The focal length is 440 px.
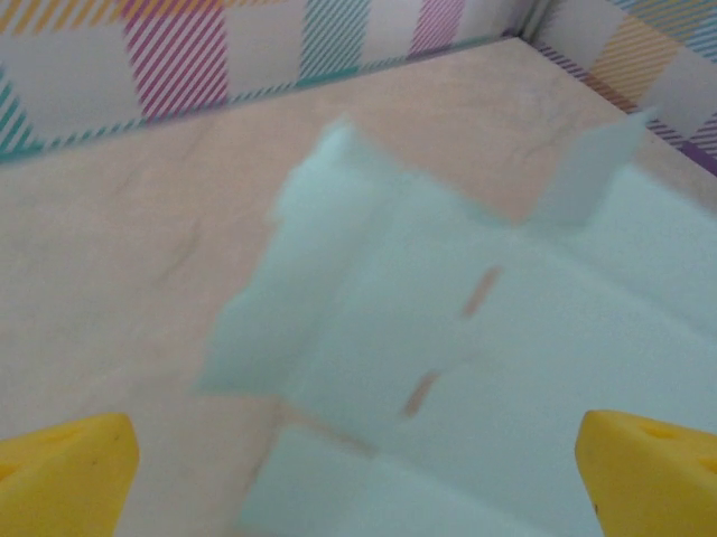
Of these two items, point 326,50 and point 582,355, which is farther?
point 326,50

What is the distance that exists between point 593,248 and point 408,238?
6.7cm

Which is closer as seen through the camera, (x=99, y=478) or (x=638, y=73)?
(x=99, y=478)

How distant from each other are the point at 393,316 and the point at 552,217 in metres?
0.067

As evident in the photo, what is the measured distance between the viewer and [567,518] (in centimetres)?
17.2

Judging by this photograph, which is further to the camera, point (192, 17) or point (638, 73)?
point (638, 73)

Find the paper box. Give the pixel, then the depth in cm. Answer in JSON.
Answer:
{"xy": [515, 336], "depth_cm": 16.1}

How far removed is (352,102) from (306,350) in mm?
376

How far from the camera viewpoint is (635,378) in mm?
165

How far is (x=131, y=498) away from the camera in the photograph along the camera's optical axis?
0.228 m

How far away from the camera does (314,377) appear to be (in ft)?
0.539

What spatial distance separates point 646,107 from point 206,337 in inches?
26.88

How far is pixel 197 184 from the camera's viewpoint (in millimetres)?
363

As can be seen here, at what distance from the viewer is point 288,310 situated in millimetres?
155

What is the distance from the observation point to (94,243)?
0.312 metres

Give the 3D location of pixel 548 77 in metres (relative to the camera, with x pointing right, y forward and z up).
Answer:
(0.271, 0.602, 0.266)

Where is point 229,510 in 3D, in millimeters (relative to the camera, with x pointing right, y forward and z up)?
(-66, 234, -129)

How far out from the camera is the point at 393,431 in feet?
0.550
